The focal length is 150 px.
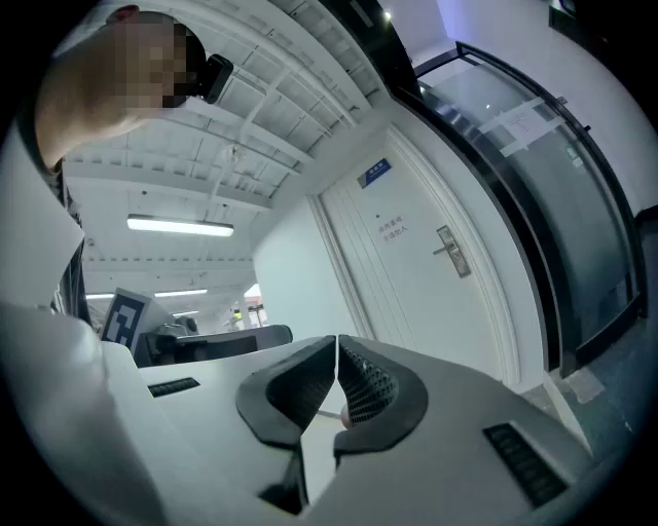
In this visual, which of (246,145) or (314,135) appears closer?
(246,145)

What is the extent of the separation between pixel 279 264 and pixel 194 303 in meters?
2.402

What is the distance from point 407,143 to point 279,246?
60.65 inches

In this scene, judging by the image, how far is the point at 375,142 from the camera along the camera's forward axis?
1.092 meters

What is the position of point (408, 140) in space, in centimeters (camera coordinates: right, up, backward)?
(57.0, 91.4, -92.2)

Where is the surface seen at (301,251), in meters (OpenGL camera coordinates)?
(-0.293, 0.102, -1.461)

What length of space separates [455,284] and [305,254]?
119.1cm

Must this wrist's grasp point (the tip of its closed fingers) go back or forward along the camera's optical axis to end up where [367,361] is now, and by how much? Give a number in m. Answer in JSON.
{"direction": "back", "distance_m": 0.035}

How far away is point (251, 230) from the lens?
2093 mm

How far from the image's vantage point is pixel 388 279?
1.026 metres

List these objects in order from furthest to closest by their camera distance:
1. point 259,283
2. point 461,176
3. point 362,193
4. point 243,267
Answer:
1. point 243,267
2. point 259,283
3. point 362,193
4. point 461,176

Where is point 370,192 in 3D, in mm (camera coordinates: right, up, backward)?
(294, 537, -1127)

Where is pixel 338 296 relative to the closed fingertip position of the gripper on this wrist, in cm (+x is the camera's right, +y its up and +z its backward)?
(5.5, -21.7, -109.3)

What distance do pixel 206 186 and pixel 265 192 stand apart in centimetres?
72.2

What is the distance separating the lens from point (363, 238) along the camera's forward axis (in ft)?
3.754

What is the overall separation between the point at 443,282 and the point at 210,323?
12.509 ft

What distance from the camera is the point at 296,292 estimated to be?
4.820ft

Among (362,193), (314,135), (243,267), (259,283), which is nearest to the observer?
(362,193)

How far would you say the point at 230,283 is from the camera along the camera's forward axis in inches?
109.22

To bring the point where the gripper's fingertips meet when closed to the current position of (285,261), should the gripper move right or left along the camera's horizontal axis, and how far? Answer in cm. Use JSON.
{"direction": "left", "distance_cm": 48.9}

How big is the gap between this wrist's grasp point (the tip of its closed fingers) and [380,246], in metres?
1.034

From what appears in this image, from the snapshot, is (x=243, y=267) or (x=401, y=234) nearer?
(x=401, y=234)

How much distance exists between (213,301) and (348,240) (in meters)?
3.016

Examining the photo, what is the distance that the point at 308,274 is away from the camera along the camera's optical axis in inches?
54.77

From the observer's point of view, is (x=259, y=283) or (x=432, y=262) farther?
(x=259, y=283)

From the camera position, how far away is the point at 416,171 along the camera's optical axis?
0.899 metres

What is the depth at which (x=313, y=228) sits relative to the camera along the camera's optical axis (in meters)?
1.393
